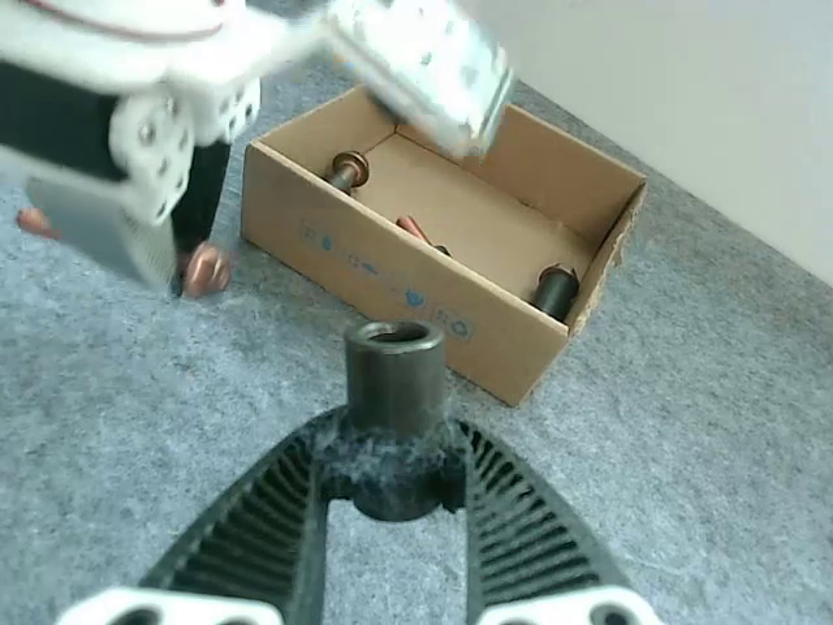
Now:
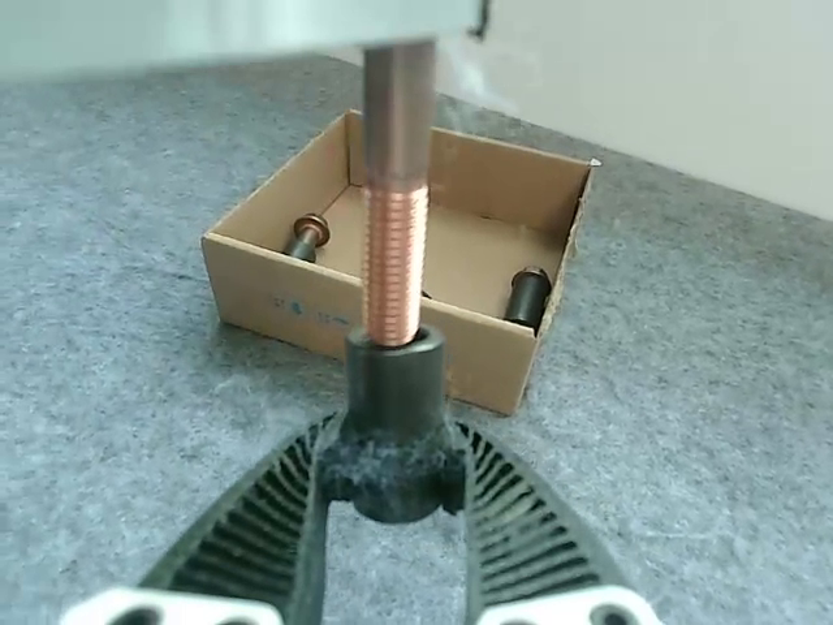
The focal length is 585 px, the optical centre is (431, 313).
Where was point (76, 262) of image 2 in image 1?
hidden
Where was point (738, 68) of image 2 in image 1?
[806, 124]
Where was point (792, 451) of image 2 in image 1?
[773, 509]
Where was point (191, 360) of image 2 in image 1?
hidden
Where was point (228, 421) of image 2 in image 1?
[230, 340]
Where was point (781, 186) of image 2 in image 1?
[811, 251]
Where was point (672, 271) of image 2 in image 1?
[692, 305]
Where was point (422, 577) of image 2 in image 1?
[398, 546]
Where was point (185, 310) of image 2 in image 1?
hidden
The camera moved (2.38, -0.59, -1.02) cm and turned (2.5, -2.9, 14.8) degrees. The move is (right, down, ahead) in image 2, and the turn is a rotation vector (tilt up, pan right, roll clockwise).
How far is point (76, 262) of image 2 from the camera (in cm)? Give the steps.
Match in image 1: hidden, so can't triangulate
Depth ~ 32.3 cm
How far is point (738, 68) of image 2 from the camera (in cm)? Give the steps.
Match in image 1: (806, 124)
Lens distortion: small
With the camera's turn undone = (806, 124) rotated by (-2.5, 2.9, -14.8) degrees = (783, 52)
Shift in x = 783 - 738 = 45 px
Pixels from centre = 783 - 431 = 352 px
Depth = (focal length * move right - pixels from centre * move ahead) / shift = (585 * 2.38 - 352 * (-1.02)) / 45 = (1392.3 - (-359.04)) / 45 = 1751.34 / 45 = 38.9 cm
